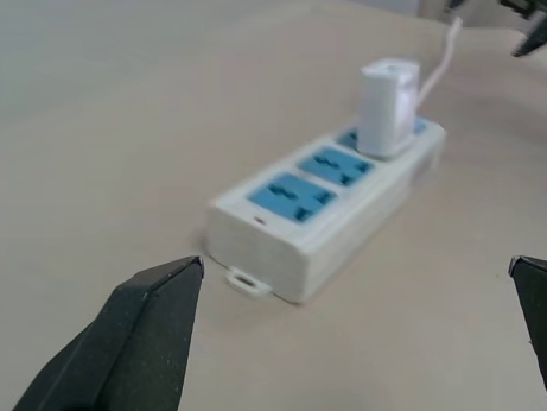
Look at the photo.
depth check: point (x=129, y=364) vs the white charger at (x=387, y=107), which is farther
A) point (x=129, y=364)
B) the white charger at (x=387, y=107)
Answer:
B
